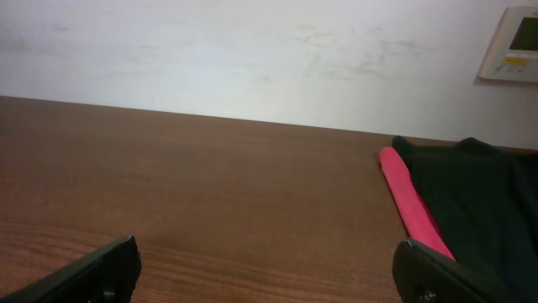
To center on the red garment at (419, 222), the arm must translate right.
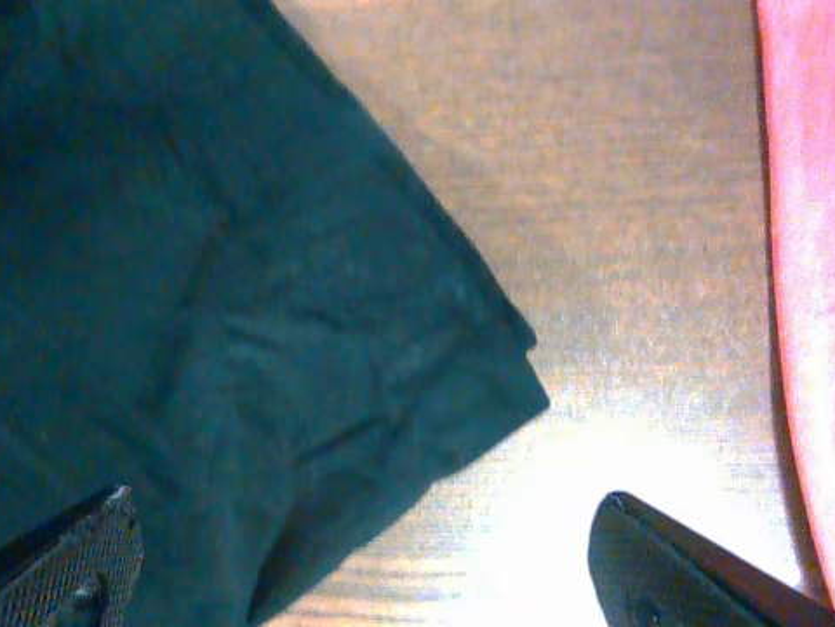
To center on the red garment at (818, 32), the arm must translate right.
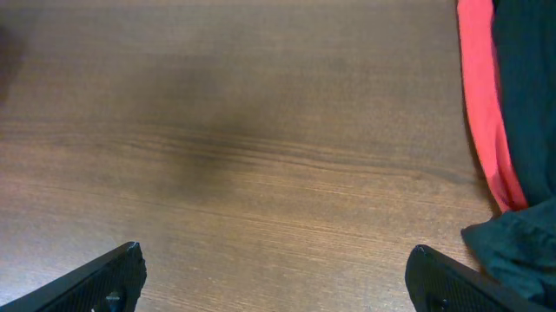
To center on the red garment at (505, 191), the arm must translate right.
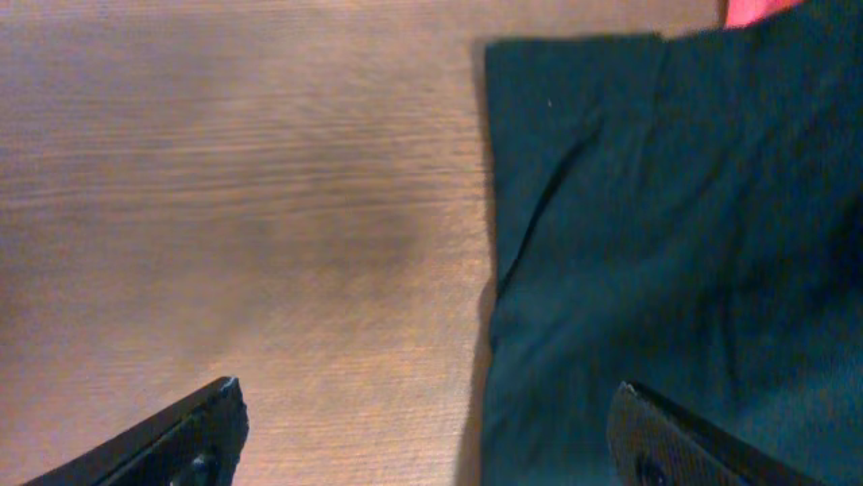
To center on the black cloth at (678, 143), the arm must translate right.
